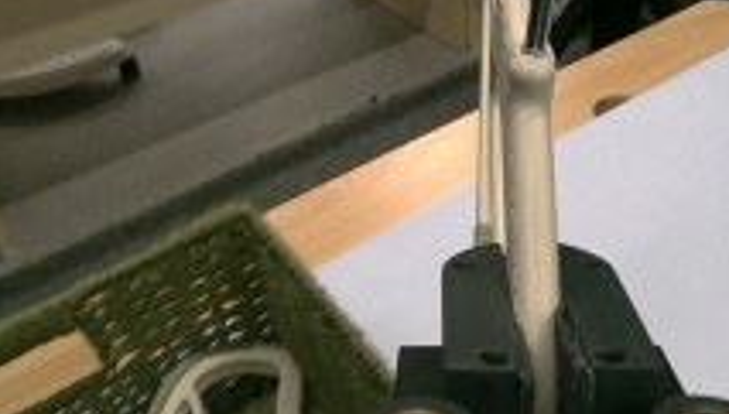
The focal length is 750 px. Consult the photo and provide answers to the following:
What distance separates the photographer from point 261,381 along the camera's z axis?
41.8 centimetres

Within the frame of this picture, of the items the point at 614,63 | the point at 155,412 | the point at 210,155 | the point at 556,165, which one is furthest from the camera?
the point at 210,155

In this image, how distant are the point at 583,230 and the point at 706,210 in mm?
90

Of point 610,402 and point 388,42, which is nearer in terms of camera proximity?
point 610,402

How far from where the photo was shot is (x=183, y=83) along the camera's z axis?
191.5 cm

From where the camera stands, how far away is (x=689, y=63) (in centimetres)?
68.3

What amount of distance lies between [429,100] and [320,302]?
4.831 feet

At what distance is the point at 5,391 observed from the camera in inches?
17.78

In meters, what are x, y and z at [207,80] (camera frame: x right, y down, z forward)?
(-0.381, -0.309, 1.915)

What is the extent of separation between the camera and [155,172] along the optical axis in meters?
1.64

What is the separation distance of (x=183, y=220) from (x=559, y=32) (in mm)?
909

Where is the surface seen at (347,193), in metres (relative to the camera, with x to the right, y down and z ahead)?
(-0.012, -0.010, 0.585)

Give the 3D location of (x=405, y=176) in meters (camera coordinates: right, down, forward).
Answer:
(0.034, -0.024, 0.595)

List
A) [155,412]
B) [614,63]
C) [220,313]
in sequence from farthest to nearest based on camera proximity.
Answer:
[614,63] > [220,313] > [155,412]

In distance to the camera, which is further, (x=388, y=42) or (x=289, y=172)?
(x=388, y=42)

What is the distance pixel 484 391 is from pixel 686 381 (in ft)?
1.20

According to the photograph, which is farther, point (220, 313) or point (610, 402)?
point (220, 313)

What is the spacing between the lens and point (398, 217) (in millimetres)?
557

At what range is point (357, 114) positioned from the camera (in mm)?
1738

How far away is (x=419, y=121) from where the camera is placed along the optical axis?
1691 millimetres

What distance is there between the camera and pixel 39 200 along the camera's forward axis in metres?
1.61

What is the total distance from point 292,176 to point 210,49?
0.62 meters

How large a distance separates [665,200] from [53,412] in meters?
0.40
